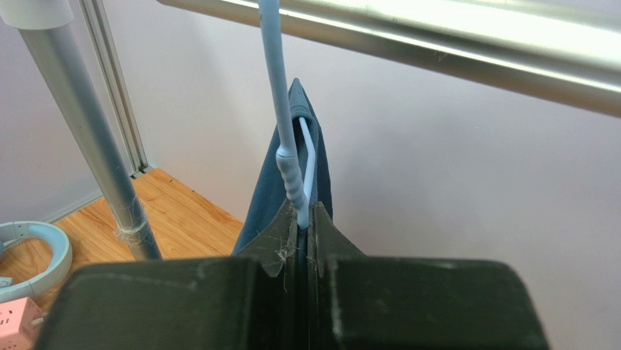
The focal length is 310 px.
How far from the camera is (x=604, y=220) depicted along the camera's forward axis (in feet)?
1.035

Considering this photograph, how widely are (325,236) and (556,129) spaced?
12.54 inches

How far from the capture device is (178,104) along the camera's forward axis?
65.2cm

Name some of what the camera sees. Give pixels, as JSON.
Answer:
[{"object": "t-shirt", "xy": [266, 204]}, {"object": "hanger", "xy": [281, 110]}]

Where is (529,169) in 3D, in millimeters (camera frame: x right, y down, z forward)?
(239, -5, 332)

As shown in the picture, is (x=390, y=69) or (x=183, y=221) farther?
(x=183, y=221)

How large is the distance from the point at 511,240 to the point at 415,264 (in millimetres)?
429

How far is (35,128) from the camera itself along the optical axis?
648 millimetres

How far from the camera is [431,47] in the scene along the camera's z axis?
0.103 m

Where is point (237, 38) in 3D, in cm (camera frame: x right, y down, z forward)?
(-10.6, -20.7, 47.7)

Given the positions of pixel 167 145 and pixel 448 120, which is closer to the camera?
pixel 448 120

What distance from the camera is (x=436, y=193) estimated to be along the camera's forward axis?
0.410m

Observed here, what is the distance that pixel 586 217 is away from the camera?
0.323m

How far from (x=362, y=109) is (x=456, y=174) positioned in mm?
143

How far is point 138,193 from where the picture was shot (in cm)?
77.5

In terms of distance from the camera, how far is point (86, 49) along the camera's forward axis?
2.190ft

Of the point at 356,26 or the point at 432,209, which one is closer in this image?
the point at 356,26

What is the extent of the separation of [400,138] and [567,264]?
23.9 centimetres
